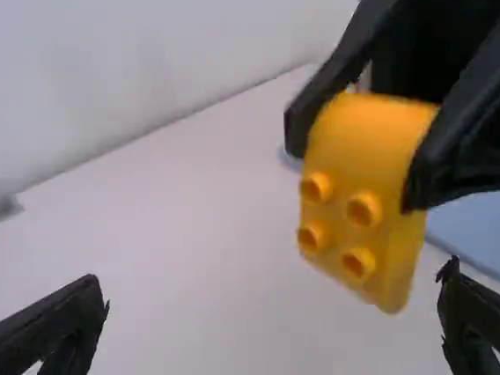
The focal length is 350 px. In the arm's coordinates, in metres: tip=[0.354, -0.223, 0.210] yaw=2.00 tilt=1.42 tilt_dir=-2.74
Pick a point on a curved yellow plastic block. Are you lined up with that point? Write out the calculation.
Curved yellow plastic block: pixel (355, 233)
Going straight down, the gripper lands: below the picture
Error right in the picture ≈ 0.019 m
Error up in the picture ≈ 0.005 m
Picture right, in the arm's axes = (cos(yaw), sin(yaw)) = (cos(2.00), sin(2.00)) = (-0.416, 0.909)
Picture up, in the arm's axes = (-sin(yaw), cos(yaw)) = (-0.909, -0.416)
Move = error right × picture right + error up × picture up = 0.019 × (-0.416, 0.909) + 0.005 × (-0.909, -0.416) = (-0.012, 0.015) m
Target = tip + move = (0.354, -0.223) + (-0.012, 0.015) = (0.342, -0.208) m
Length of the move = √((-0.012)² + 0.015²) = 0.019 m
Lined up (within 0.02 m)? 0.019 < 0.02, so yes
